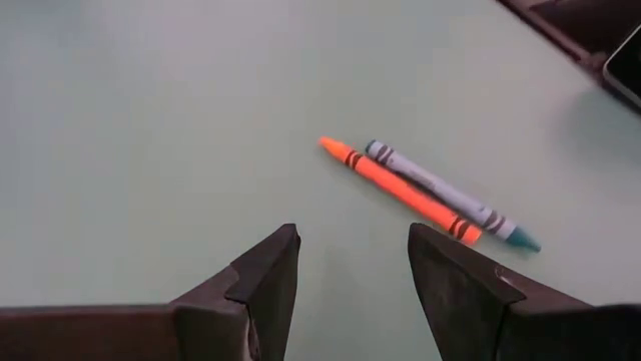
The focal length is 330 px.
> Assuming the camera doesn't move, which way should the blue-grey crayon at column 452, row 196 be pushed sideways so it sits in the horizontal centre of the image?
left
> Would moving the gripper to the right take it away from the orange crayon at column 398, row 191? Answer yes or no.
No.
